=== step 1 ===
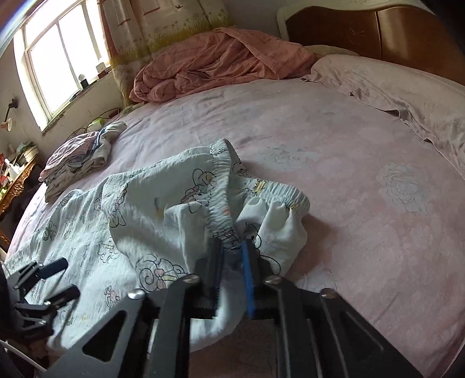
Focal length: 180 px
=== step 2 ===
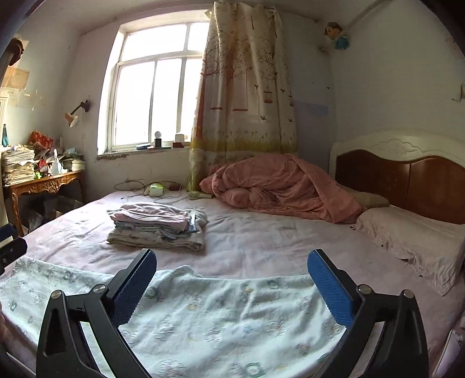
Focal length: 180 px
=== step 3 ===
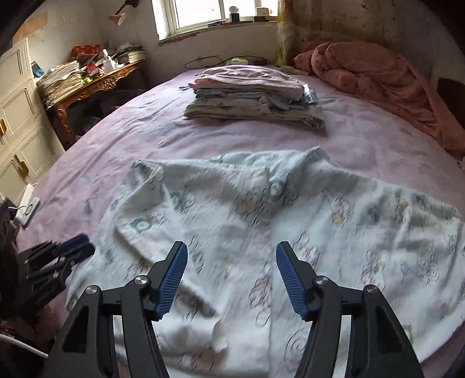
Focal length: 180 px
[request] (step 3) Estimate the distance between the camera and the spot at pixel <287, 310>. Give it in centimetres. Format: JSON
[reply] {"estimate_cm": 13.4}
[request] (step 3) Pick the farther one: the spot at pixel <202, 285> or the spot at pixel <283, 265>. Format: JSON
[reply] {"estimate": "spot at pixel <202, 285>"}
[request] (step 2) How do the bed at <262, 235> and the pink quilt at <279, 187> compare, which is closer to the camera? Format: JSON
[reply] {"estimate": "bed"}
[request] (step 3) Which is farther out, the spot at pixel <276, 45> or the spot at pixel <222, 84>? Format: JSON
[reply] {"estimate": "spot at pixel <276, 45>"}
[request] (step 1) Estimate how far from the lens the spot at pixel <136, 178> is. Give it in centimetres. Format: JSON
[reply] {"estimate_cm": 14.3}
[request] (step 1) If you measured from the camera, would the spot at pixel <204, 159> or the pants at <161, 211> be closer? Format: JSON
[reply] {"estimate": "pants at <161, 211>"}
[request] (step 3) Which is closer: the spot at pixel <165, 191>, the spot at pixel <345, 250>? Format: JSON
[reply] {"estimate": "spot at pixel <345, 250>"}
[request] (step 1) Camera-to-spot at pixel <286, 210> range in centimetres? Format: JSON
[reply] {"estimate_cm": 11.7}
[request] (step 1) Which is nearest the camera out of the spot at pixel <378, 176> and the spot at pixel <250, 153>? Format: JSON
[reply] {"estimate": "spot at pixel <378, 176>"}
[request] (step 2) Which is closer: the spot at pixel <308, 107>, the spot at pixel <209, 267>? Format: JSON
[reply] {"estimate": "spot at pixel <209, 267>"}
